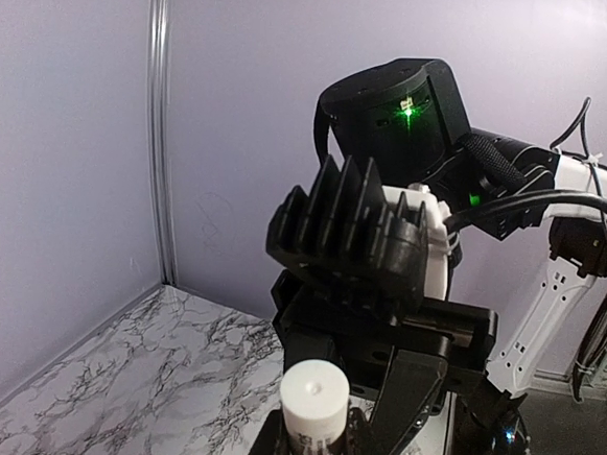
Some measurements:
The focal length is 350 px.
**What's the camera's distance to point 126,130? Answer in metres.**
It's 0.678m away.

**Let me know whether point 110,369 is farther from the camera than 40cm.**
Yes

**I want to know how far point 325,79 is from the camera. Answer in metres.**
Maybe 0.581m.

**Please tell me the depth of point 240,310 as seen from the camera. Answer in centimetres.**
It's roughly 84.1cm from the lens.

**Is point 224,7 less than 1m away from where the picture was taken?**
Yes

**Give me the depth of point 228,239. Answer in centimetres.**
Estimated at 78.3cm.

